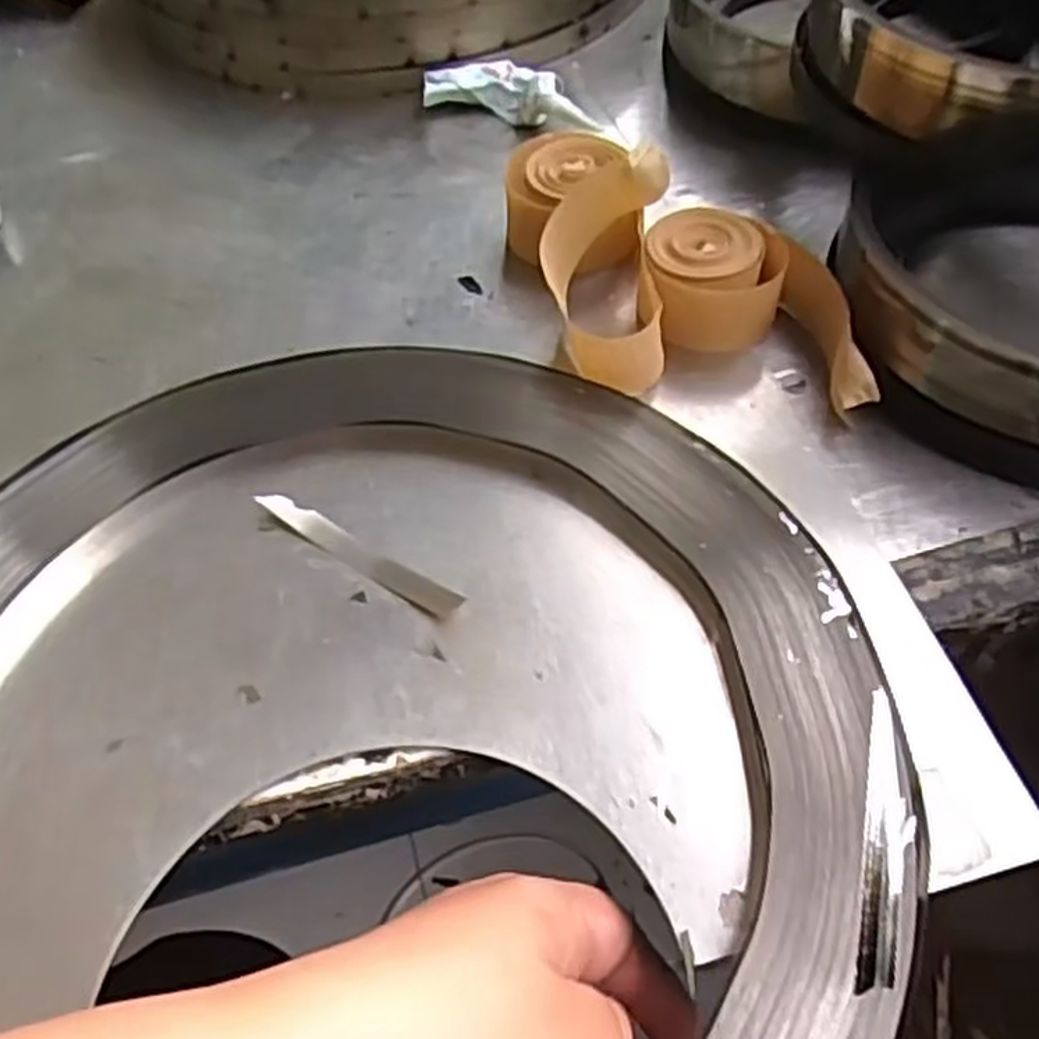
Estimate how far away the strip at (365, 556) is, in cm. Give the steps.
Endpoints: (257, 496), (456, 611)
True size ≈ 7.8 cm
Apparent size = √((456 - 257)² + (611 - 496)²) = 230 px
Focal length ≈ 960 px
Distance = focal length · true size / apparent size = 960 · 7.8 / 230 = 32.6 cm
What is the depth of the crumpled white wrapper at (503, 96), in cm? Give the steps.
Endpoints: (422, 87), (603, 127)
True size ≈ 9.2 cm
Apparent size = √((603 - 422)² + (127 - 87)²) = 185 px
Distance = focal length · true size / apparent size = 960 · 9.2 / 185 = 47.7 cm
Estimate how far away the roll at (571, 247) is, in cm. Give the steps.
Endpoints: (590, 133), (584, 378)
True size ≈ 9.6 cm
Apparent size = √((590 - 584)² + (378 - 133)²) = 245 px
Distance = focal length · true size / apparent size = 960 · 9.6 / 245 = 37.6 cm
